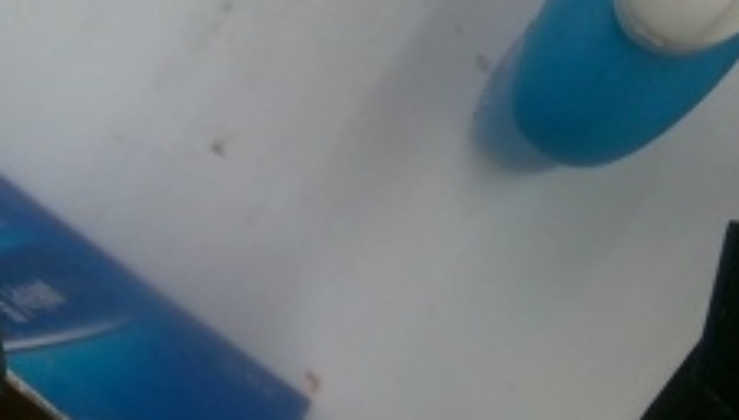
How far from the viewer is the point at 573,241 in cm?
37.4

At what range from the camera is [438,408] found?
38.3cm

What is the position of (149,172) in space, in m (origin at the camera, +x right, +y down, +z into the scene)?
(-0.122, -0.021, 0.385)

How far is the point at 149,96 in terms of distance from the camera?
1.256 feet

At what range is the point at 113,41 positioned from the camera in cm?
38.2

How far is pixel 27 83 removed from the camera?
1.268ft

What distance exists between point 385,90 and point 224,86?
0.283 feet

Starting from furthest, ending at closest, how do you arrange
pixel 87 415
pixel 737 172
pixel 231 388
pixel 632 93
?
pixel 737 172
pixel 231 388
pixel 87 415
pixel 632 93

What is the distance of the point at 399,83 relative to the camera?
1.230 ft

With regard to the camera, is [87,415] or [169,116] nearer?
[87,415]

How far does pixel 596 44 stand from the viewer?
0.202 m

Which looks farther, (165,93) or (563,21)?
(165,93)

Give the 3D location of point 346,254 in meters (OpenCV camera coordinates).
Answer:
(-0.013, 0.024, 0.381)

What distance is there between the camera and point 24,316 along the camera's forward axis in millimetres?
263

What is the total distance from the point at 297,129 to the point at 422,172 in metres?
0.069

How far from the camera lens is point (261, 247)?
0.384 meters

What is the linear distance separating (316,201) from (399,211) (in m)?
0.043

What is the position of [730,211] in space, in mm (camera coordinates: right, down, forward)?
(173, 1, 370)

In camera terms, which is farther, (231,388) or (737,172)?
(737,172)

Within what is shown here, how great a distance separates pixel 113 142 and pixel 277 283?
12.1 cm

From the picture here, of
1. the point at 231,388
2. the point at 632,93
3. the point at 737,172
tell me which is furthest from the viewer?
the point at 737,172

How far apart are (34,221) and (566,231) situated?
276 millimetres

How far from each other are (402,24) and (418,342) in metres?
0.166
